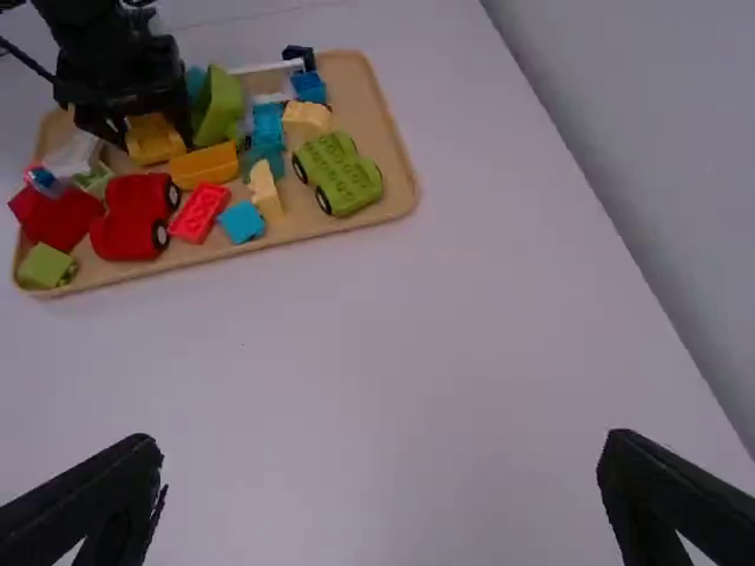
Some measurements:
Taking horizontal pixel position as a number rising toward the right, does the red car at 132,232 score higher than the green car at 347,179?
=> no
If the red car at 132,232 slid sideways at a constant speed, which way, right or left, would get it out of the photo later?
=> right
